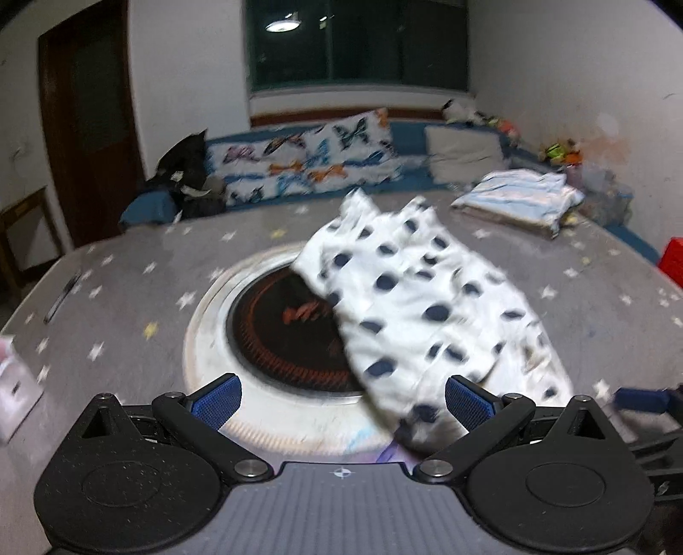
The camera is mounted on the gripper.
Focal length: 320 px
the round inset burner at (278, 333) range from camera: 30 cm
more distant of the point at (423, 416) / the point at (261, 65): the point at (261, 65)
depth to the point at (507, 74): 186 cm
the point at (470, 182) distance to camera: 184 cm
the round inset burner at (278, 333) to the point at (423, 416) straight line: 17 cm
